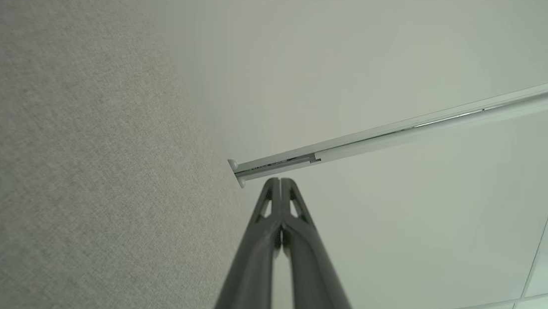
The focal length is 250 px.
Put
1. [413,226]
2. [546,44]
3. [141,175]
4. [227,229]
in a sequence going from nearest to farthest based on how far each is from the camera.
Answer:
[141,175], [227,229], [546,44], [413,226]

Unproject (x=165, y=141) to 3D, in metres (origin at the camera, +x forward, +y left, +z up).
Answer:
(0.254, 0.111, 0.013)

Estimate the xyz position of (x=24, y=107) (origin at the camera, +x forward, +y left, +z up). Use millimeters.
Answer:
(137, 141, 27)

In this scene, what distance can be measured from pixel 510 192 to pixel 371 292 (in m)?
0.638

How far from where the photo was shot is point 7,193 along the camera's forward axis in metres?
0.120

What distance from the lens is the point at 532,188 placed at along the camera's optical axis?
0.717 m

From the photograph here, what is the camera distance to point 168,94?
0.286 meters

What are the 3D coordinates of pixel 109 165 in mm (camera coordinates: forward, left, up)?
(182, 120, -8)

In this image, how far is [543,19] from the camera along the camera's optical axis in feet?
1.660

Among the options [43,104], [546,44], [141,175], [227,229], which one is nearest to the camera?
[43,104]

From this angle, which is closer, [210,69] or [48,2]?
[48,2]

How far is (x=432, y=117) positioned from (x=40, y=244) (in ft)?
2.476

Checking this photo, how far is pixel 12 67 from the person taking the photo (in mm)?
135

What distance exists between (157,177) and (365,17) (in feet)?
1.858

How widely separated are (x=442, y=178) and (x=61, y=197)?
0.866 metres

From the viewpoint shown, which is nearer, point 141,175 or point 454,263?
point 141,175

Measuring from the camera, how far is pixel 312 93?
64.7 cm

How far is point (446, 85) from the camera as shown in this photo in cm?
60.3

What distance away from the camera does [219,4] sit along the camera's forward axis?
0.568 metres

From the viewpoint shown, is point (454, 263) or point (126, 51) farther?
point (454, 263)

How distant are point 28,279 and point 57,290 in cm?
1.6

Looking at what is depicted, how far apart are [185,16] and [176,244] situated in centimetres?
56.0

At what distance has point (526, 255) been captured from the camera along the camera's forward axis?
84.4 cm
